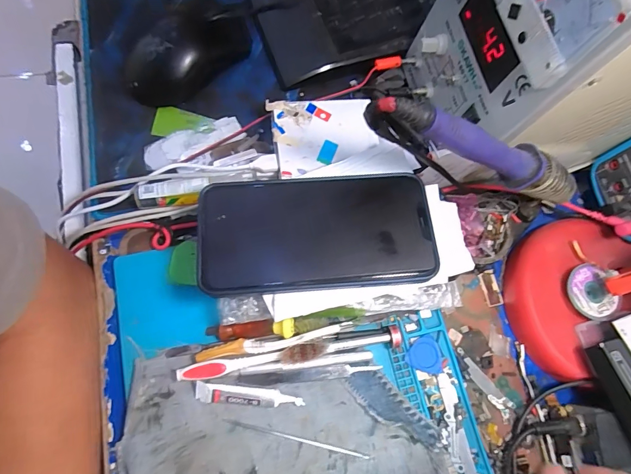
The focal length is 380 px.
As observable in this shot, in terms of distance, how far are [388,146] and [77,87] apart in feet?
1.086

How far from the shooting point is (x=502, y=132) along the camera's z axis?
0.891 feet

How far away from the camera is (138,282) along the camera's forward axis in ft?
0.966

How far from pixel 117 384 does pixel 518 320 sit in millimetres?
325

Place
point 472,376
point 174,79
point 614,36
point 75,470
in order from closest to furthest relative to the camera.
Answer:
1. point 614,36
2. point 75,470
3. point 472,376
4. point 174,79

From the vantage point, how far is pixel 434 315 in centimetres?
32.0

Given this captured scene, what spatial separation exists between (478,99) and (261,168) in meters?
0.175

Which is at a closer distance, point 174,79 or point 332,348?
point 332,348

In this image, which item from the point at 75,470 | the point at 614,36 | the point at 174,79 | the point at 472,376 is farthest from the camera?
the point at 174,79

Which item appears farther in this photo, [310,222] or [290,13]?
[290,13]

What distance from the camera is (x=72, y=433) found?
0.842ft

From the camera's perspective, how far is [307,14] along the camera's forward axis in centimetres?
37.6

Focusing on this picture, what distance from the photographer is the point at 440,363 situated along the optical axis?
307mm

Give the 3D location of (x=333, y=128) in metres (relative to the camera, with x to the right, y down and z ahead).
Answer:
(0.015, -0.091, 0.323)

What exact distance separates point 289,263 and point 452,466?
0.194 metres

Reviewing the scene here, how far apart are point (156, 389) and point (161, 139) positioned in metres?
0.206

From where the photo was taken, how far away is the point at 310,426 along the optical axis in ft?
0.932

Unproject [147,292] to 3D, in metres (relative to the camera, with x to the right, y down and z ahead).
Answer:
(-0.128, 0.043, 0.294)

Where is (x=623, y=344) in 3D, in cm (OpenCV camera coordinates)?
(22.6, 7.8, 28.2)

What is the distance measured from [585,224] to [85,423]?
1.416 ft

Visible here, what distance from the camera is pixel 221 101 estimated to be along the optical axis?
0.355 metres

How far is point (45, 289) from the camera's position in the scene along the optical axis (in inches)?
9.64
